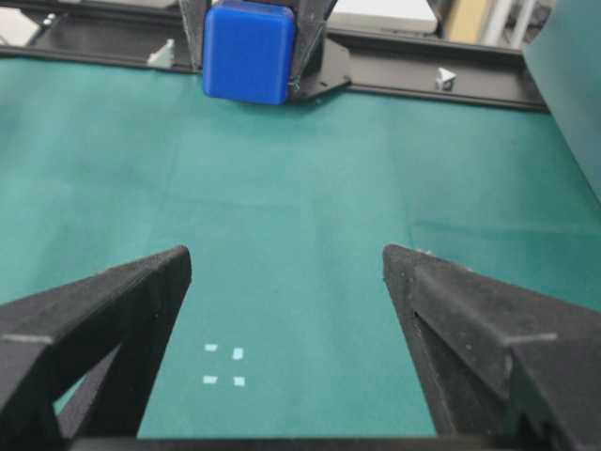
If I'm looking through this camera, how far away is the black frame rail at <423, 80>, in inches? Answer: About 30.7 inches
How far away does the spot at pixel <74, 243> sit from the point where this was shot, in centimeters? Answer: About 49.4 centimeters
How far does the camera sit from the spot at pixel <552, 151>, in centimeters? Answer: About 70.4 centimeters
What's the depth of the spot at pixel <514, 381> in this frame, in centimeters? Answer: About 8.6 centimeters
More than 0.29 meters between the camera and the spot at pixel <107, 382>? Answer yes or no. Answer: No
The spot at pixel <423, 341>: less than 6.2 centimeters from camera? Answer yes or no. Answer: No
